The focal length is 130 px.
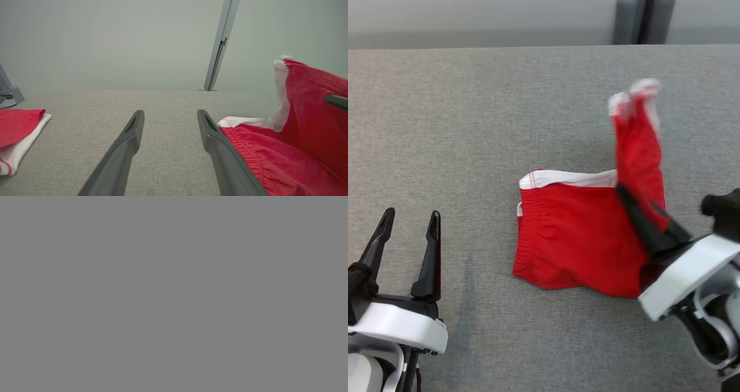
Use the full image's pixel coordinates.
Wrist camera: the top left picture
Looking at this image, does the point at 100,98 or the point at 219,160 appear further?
the point at 100,98

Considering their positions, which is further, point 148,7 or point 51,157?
point 148,7

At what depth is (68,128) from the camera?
0.241 metres

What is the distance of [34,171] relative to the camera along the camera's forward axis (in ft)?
0.564

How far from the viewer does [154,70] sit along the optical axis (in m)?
0.657

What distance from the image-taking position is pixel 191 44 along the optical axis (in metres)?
0.613

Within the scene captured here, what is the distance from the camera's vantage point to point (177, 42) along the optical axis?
1.966 ft

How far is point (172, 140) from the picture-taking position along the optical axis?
0.772 feet

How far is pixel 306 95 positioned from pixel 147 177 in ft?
0.841

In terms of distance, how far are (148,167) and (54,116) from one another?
0.772ft

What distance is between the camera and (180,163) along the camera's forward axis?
0.657 feet

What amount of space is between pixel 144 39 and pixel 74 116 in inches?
17.19

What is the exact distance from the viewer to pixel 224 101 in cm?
38.0

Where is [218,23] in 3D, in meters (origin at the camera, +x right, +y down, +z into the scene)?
(0.193, -0.353, 0.581)

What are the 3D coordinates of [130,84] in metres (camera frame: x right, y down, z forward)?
(-0.224, -0.101, 0.680)

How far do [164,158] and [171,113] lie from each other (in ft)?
0.388

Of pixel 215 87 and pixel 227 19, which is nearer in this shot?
pixel 227 19
